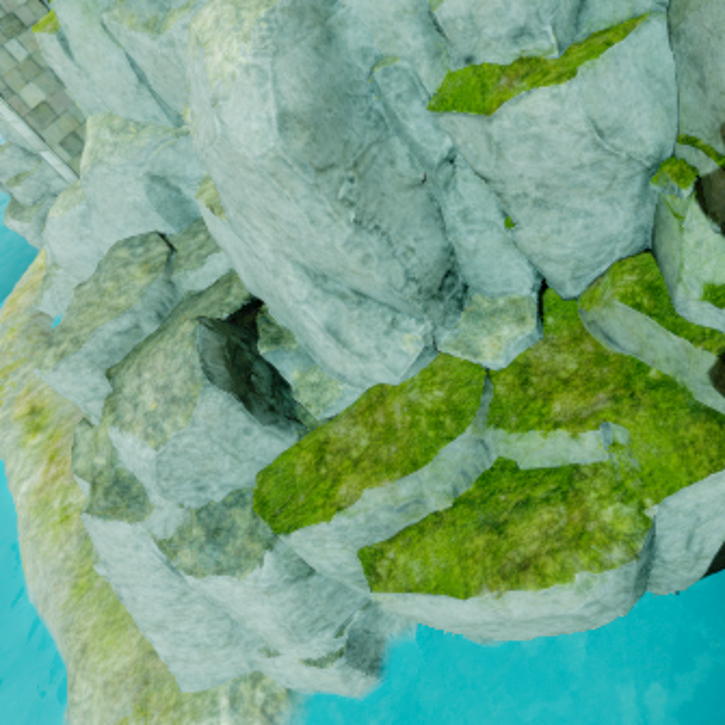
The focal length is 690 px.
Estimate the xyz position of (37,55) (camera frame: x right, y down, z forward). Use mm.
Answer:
(-6777, -6514, 14332)

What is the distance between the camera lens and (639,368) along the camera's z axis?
8.36 metres

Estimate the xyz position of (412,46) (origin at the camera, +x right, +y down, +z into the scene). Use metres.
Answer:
(0.58, -3.65, 7.48)

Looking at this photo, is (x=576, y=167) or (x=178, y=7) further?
(x=178, y=7)

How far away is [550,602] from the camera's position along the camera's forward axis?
798cm

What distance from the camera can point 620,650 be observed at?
32.7ft

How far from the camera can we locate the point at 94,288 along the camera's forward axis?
1377cm

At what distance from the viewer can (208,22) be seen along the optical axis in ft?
24.3

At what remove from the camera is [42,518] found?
17226mm

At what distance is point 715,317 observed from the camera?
7.25 metres

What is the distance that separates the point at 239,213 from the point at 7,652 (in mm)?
12976

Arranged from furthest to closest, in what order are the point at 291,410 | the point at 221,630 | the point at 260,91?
the point at 221,630 → the point at 291,410 → the point at 260,91

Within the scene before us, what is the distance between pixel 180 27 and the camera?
10.5 meters

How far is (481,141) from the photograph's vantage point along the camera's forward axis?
750 cm

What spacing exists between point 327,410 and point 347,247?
2.73 m

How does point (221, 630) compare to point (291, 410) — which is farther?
point (221, 630)

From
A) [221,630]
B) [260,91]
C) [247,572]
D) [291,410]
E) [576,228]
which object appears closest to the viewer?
[260,91]

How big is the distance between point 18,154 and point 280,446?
25256mm

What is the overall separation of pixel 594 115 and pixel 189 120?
17.3 feet

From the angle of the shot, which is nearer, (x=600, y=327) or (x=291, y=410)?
(x=600, y=327)

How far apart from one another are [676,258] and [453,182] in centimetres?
289

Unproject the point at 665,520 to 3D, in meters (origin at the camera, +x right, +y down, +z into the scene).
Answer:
(3.43, 1.72, 7.88)

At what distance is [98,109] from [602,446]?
11316 mm
